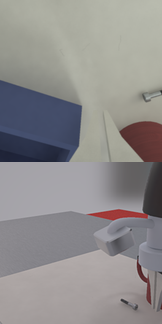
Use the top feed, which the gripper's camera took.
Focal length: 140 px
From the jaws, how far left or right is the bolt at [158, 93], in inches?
2.7 in right

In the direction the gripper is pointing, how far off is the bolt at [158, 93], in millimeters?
24 mm

